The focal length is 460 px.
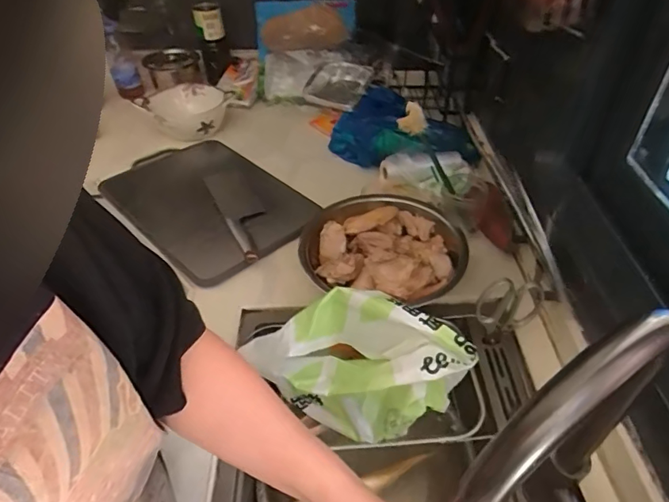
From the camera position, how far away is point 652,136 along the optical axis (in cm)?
87.2

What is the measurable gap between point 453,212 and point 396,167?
6.17 inches

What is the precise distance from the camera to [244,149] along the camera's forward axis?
3.671ft

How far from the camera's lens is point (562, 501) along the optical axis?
0.488 m

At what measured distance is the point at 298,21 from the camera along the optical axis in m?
1.273

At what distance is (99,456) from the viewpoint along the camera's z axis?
0.971 feet

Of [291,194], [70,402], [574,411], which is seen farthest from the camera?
[291,194]

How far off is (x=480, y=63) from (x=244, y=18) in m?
0.738

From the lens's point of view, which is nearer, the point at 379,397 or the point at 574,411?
the point at 574,411

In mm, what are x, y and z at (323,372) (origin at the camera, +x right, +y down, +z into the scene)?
(-14, 166, 630)

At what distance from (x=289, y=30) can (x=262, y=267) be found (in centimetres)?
78.9

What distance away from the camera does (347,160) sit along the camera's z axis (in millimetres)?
1078

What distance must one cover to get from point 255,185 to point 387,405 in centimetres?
60.3

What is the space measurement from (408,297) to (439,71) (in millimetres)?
727

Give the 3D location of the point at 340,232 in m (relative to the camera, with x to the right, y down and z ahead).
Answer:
(0.012, -0.031, 0.791)

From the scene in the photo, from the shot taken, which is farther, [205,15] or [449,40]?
[205,15]

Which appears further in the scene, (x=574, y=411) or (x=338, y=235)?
(x=338, y=235)

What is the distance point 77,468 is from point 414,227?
0.651 meters

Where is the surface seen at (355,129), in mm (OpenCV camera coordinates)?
(49, -279, 1056)

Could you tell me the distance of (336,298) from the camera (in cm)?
63.3

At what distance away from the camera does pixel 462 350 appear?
1.830 ft

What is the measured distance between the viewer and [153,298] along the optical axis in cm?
37.9

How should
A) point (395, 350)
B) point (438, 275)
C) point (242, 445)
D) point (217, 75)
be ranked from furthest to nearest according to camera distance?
point (217, 75) > point (438, 275) > point (395, 350) > point (242, 445)
